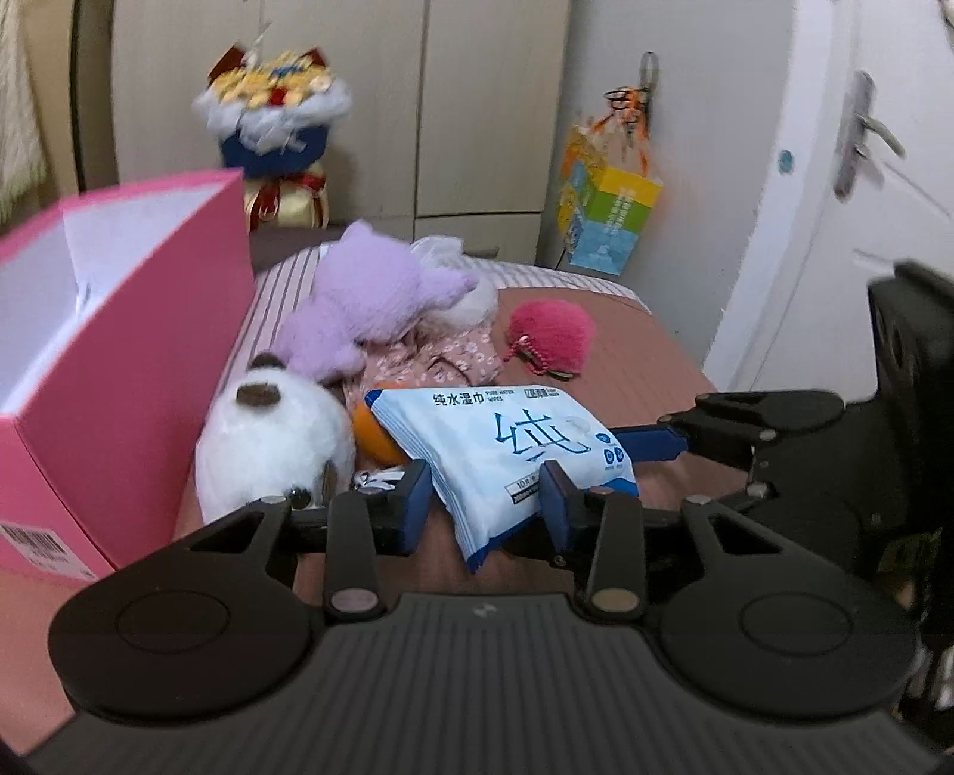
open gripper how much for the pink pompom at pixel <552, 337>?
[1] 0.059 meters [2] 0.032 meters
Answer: 1
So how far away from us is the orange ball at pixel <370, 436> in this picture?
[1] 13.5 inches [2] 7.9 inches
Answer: 2
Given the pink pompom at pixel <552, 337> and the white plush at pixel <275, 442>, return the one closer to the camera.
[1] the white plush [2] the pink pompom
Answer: 1
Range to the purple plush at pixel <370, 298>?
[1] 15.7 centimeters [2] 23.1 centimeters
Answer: 2
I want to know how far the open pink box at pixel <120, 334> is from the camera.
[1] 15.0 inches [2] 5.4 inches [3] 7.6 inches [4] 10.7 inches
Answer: 2
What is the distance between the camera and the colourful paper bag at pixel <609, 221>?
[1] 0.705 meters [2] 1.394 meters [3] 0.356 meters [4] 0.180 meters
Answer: 1
